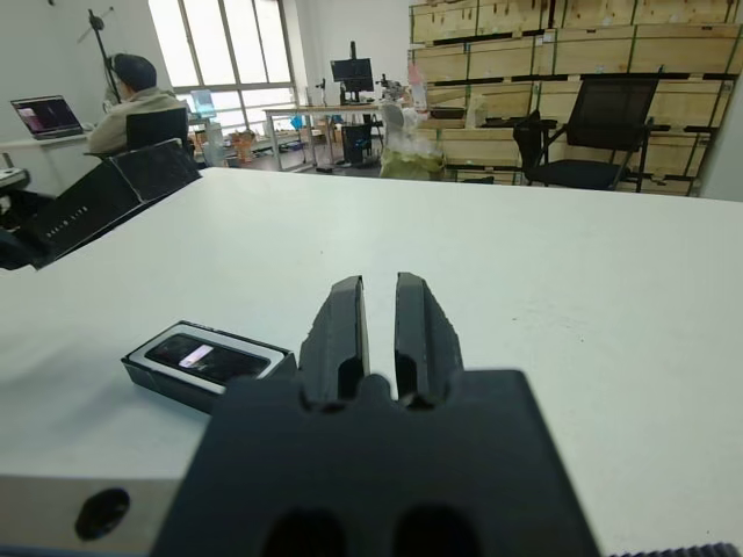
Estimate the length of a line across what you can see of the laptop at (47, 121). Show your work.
Actual size ≈ 23.0 cm
Opposite edges: (44, 96), (49, 136)
Size in pixels = √((49 - 44)² + (136 - 96)²) = 40 px
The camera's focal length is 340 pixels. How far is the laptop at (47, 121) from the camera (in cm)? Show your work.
Distance from the camera = focal length × actual size / size in pixels = 340 × 23.0 / 40 = 195.5 cm
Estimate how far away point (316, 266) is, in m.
0.384
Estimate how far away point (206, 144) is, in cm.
342.8
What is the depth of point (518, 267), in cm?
35.4
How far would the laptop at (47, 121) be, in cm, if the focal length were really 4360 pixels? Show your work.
Distance from the camera = focal length × actual size / size in pixels = 4360 × 23.0 / 40 = 2507.0 cm
